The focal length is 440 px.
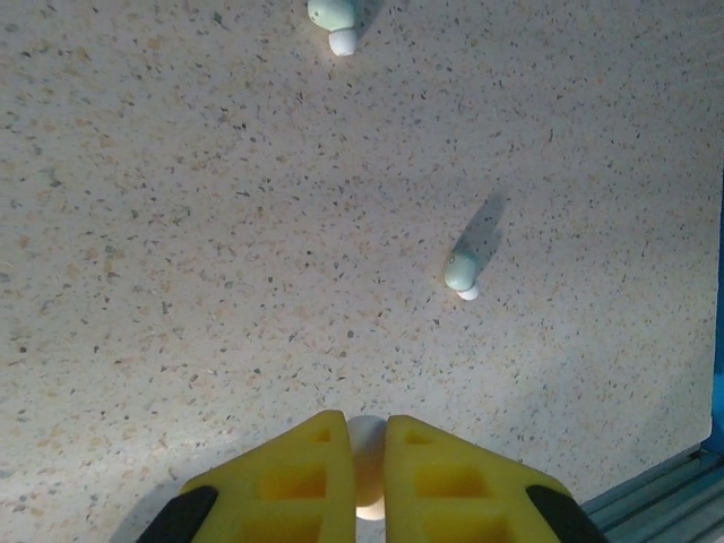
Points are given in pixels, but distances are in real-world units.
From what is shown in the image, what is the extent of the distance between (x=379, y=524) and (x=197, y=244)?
0.547 ft

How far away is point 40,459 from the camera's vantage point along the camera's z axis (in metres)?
0.158

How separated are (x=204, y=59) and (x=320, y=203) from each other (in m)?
0.073

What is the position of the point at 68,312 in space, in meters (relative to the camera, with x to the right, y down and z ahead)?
(-0.106, 0.013, 0.158)

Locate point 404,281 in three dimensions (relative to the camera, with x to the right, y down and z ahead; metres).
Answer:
(0.020, 0.003, 0.223)

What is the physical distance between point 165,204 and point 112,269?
31 mm

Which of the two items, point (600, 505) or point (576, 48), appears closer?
point (576, 48)

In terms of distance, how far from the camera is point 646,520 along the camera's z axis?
35.1 centimetres

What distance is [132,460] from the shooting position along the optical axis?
0.172m

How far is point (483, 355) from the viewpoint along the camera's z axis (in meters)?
0.251

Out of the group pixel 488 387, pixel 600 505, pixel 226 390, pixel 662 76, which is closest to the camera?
pixel 226 390

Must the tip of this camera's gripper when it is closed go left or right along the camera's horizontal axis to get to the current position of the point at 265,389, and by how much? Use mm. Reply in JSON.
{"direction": "left", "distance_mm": 45}

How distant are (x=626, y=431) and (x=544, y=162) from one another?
211 millimetres

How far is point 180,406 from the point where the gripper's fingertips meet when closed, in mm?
116

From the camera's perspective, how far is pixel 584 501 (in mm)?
309

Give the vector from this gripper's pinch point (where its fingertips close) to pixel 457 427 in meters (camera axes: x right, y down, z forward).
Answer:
(0.051, 0.050, 0.154)

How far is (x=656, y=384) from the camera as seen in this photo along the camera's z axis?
337mm

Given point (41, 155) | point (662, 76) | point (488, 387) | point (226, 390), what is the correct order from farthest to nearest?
point (662, 76) → point (488, 387) → point (226, 390) → point (41, 155)

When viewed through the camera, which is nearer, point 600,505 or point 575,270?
point 575,270

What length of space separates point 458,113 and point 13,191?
0.638ft

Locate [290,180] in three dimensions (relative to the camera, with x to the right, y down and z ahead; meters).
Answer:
(-0.032, -0.041, 0.192)

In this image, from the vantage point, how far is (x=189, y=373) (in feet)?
0.588

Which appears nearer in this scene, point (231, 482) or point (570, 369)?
point (231, 482)

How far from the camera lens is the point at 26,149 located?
14.9 centimetres

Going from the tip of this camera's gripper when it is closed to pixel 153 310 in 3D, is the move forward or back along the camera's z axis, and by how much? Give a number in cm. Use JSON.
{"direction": "forward", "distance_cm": 7.8}

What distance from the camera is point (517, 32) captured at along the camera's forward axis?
243 mm
